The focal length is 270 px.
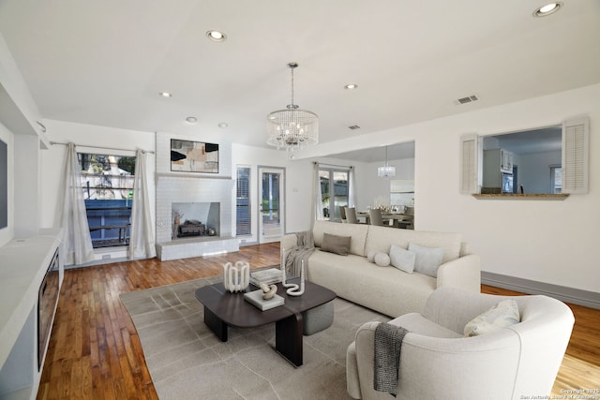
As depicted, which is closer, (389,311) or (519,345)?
(519,345)

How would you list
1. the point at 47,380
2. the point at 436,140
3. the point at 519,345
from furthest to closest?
the point at 436,140 > the point at 47,380 > the point at 519,345

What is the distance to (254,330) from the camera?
2.63 meters

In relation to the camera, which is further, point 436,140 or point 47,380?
point 436,140

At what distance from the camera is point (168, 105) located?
4445mm

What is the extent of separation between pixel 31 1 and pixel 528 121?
5485 mm

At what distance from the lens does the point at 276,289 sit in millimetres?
2336

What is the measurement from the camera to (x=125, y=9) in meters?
2.23

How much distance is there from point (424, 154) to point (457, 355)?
4.29 metres

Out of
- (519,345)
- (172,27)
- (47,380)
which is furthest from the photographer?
(172,27)

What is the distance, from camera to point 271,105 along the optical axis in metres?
4.42

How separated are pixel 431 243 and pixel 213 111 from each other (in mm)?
3995

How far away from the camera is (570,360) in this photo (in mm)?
2164

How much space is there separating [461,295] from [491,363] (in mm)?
810

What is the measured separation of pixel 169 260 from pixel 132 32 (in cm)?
411

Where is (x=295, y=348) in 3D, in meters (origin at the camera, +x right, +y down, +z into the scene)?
(-0.03, 1.14, 2.08)

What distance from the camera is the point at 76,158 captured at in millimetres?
4836

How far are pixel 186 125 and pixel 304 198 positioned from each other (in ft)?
12.8

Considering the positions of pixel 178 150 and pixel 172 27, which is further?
pixel 178 150

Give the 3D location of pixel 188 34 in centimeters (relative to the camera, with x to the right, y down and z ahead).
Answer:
(-104, -156, 255)

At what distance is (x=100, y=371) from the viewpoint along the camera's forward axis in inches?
80.4

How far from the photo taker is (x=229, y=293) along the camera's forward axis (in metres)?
2.55

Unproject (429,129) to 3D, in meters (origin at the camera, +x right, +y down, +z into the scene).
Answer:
(2.26, -1.22, 4.73)
